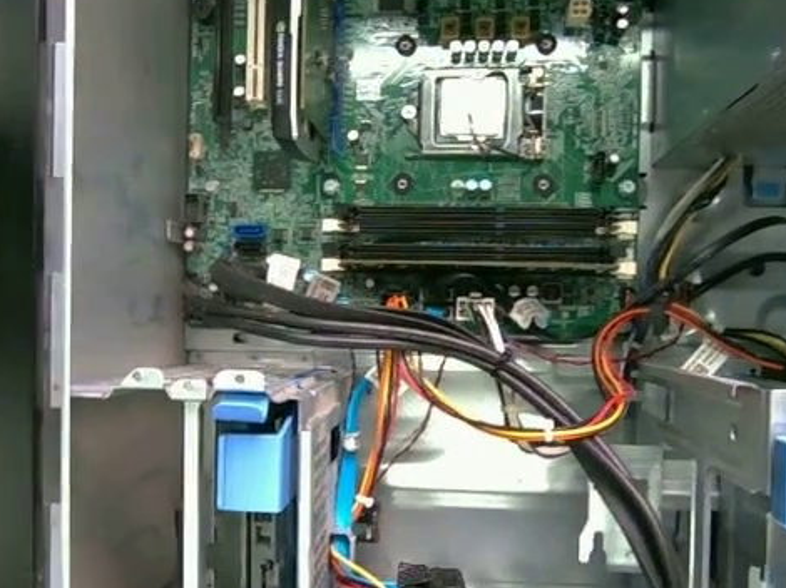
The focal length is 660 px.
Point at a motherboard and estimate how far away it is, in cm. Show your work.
Location: (415, 91)
Opposite edges: (191, 131), (639, 131)
Size in pixels = 639 - 191 = 448 px
Physical size ≈ 24.2 cm
Distance from the camera = focal length · physical size / size in pixels = 660 · 24.2 / 448 = 35.7 cm
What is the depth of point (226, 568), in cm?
22.8
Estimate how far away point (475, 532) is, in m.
0.37
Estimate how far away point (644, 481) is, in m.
0.31
